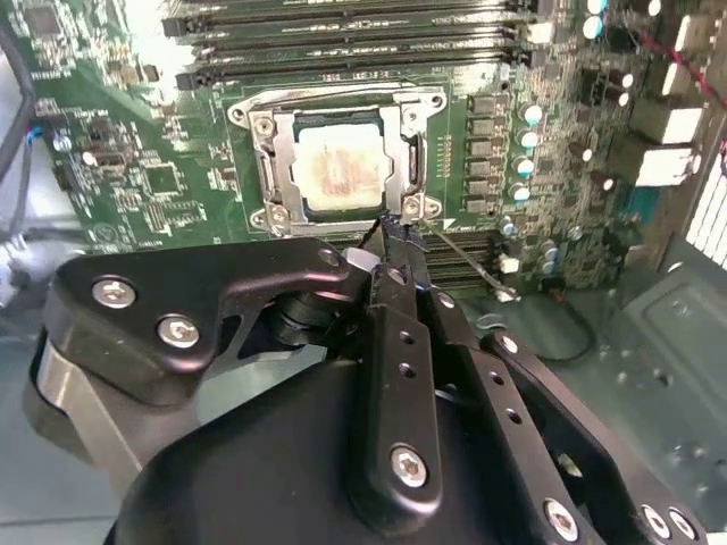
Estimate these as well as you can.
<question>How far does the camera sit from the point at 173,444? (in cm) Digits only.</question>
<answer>6.0</answer>
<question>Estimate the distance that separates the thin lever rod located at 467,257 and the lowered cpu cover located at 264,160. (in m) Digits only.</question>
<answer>0.122</answer>
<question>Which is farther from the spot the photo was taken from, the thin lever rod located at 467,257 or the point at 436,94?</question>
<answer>thin lever rod located at 467,257</answer>
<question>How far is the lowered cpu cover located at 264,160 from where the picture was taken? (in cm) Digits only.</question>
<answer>21.8</answer>
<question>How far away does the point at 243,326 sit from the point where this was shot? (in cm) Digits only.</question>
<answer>9.5</answer>
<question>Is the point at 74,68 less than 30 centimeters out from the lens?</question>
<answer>Yes</answer>
